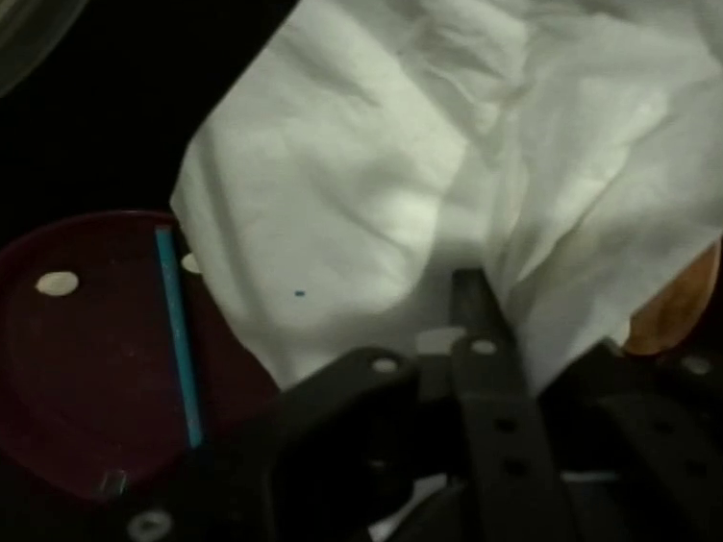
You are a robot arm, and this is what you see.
Input: depth from camera for the blue stick at <179, 339>
Tell me briefly.
Output: 34.3 centimeters.
Input: Less than 8 centimeters between the lens and the white paper towel at <400, 117>?
Output: No.
Input: What's the distance to the pink plate at <65, 377> from the camera position? Tell me briefly.
Output: The camera is 36.6 centimeters from the pink plate at <65, 377>.
Input: If I'm looking through this camera, how far away is the point at <91, 357>? Tell me briefly.
Output: Roughly 35.8 centimeters.
Input: Depth to the point at <94, 341>, please. Tell me briefly.
Output: That's 35.3 centimeters.
